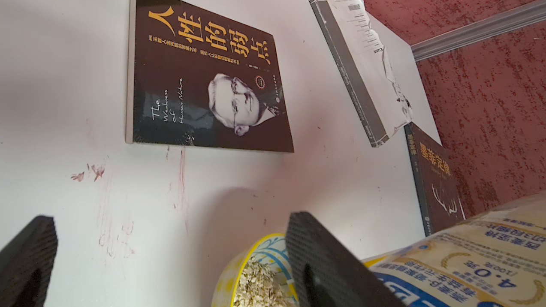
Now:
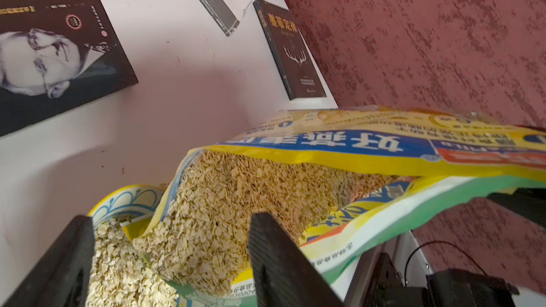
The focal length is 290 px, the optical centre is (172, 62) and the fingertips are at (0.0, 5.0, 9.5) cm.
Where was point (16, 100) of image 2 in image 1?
[216, 124]
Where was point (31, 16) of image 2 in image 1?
[236, 68]
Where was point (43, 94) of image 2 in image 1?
[232, 128]
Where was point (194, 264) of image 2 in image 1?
out of view
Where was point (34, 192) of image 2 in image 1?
[210, 201]
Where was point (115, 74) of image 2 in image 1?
[278, 137]
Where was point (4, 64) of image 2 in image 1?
[216, 95]
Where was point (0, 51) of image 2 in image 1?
[215, 85]
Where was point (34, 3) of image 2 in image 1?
[239, 58]
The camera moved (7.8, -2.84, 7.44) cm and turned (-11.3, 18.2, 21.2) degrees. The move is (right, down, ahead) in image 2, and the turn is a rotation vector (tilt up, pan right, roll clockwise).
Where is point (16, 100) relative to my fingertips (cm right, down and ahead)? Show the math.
In image 1: (216, 124)
Lens distortion: small
Corrected for the turn = (216, 124) rotated by (11.3, -18.2, -21.2) degrees = (134, 64)
Disparity in x = 134 - 16 = 118 px
Pixels from centre = 134 - 172 = -38 px
Depth = (focal length * move right - pixels from centre * move ahead) / disparity = (290 * 7.8 - (-38) * 7.44) / 118 = (2262 - (-282.72)) / 118 = 2544.72 / 118 = 21.6 cm
Right of the camera: about -11.7 cm
Down from the camera: about 2.6 cm
From the fingertips = (right, down, depth) - fingertips = (-11.7, 2.6, 21.6) - (0.0, 5.0, 9.5) = (-11.7, -2.4, 12.1) cm
If I closed now, would that point be between the fingertips? no
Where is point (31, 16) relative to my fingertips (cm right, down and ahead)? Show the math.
In image 1: (236, 68)
Lens distortion: small
Corrected for the turn = (236, 68) rotated by (11.3, -18.2, -21.2) degrees = (132, 5)
Disparity in x = 132 - 31 = 101 px
Pixels from centre = 132 - 172 = -40 px
Depth = (focal length * move right - pixels from centre * move ahead) / disparity = (290 * 7.8 - (-40) * 7.44) / 101 = (2262 - (-297.6)) / 101 = 2559.6 / 101 = 25.3 cm
Right of the camera: about -12.3 cm
Down from the camera: about -3.8 cm
From the fingertips = (right, down, depth) - fingertips = (-12.3, -3.8, 25.3) - (0.0, 5.0, 9.5) = (-12.3, -8.8, 15.8) cm
If I closed now, would that point be between the fingertips? no
